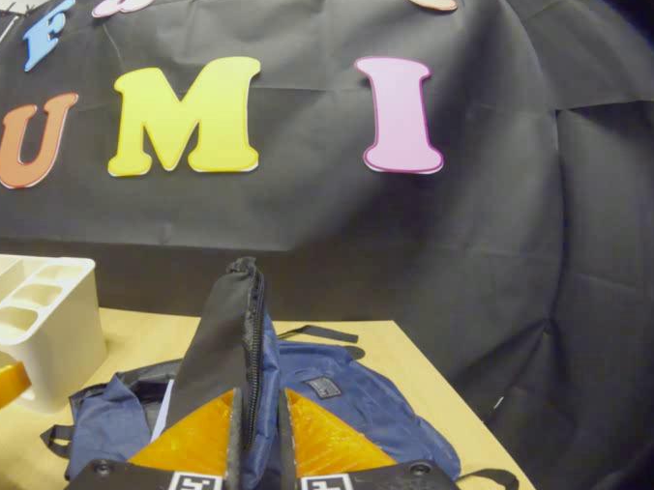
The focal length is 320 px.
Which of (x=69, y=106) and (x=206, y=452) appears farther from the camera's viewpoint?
(x=69, y=106)

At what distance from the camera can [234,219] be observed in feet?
2.04

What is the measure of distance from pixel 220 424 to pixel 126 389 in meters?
0.33

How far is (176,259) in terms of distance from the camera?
2.049 feet

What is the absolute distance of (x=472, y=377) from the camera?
0.73 metres

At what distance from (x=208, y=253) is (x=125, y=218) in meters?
0.22

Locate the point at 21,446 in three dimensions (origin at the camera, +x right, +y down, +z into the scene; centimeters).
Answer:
(-36.3, 27.9, 16.4)

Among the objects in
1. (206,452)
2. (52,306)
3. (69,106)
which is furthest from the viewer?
(69,106)

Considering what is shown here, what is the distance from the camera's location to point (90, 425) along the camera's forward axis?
22.4cm

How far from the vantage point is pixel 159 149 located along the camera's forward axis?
600 mm

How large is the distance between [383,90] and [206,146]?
388 mm

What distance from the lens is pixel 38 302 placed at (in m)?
0.32

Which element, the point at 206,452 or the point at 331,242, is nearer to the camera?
the point at 206,452

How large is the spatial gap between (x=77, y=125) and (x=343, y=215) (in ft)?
2.31

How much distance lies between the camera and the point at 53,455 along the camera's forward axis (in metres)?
0.18

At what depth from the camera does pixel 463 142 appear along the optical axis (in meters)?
0.61

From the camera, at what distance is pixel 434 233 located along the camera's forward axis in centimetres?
65.7

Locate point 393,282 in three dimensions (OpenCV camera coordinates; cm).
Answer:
(15.0, 9.0, 69.4)

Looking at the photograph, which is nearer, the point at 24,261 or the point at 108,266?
the point at 24,261

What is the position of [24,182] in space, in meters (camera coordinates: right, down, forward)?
(-0.794, -0.238, 0.555)

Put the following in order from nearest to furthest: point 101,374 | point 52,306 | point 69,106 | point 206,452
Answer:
point 206,452 < point 52,306 < point 101,374 < point 69,106

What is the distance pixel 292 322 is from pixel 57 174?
737 millimetres

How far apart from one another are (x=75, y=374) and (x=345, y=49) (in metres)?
0.87
